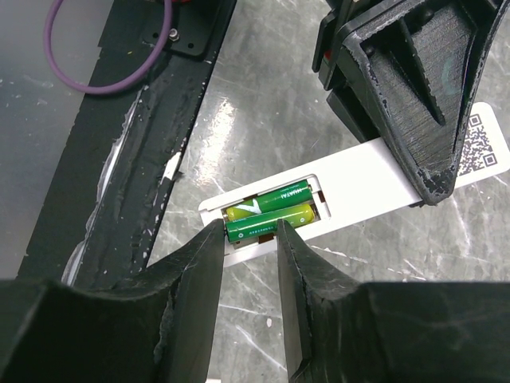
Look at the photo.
1. Euclidean distance, fingertips → the green battery at [259, 225]?
0.5 cm.
